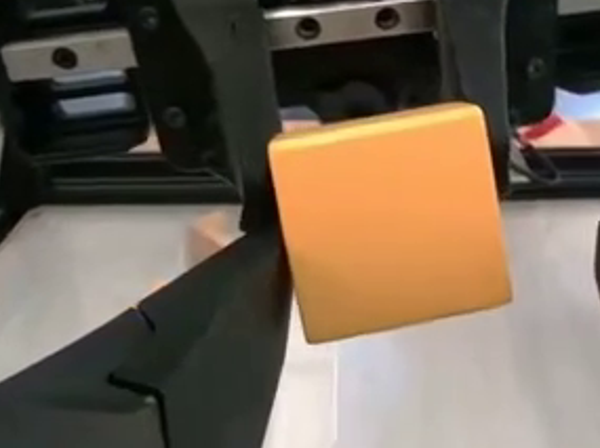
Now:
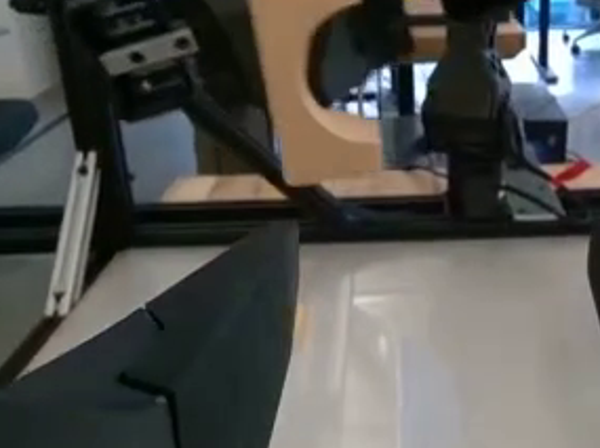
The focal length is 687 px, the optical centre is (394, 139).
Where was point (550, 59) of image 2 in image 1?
hidden
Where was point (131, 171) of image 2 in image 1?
hidden
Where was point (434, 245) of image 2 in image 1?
hidden
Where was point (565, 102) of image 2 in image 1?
hidden
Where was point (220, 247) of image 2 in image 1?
[149, 206]
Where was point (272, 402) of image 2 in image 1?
on the gripper
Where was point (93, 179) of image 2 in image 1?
out of view
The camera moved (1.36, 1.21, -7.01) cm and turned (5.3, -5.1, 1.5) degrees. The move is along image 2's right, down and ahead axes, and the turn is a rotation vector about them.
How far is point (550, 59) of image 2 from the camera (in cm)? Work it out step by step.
In image 1: hidden, so can't triangulate
Depth ≈ 431.1 cm
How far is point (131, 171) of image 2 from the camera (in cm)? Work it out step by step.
In image 1: hidden, so can't triangulate
Depth ≈ 67.0 cm
